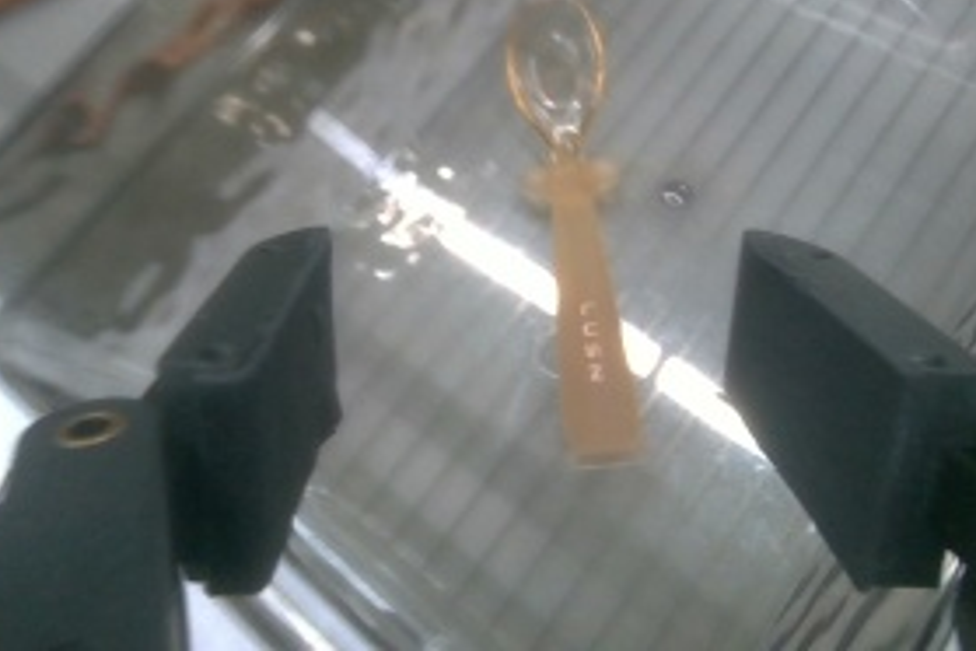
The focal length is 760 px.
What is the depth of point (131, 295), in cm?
20.5
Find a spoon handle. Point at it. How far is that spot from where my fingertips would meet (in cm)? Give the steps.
Where the fingertips would meet: pixel (524, 276), depth ≈ 11.2 cm
Spoon handle: pixel (603, 404), depth ≈ 18.3 cm
Forward = object depth − fingertip depth = 18.3 − 11.2 = 7.1 cm
Right of the fingertips ≈ 2.5 cm
Down from the fingertips ≈ 3.5 cm
Distance = √(forward² + right² + down²) = √(7.1² + 2.5² + 3.5²) = 8.3 cm
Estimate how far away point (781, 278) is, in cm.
8.9
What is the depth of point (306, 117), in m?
0.207
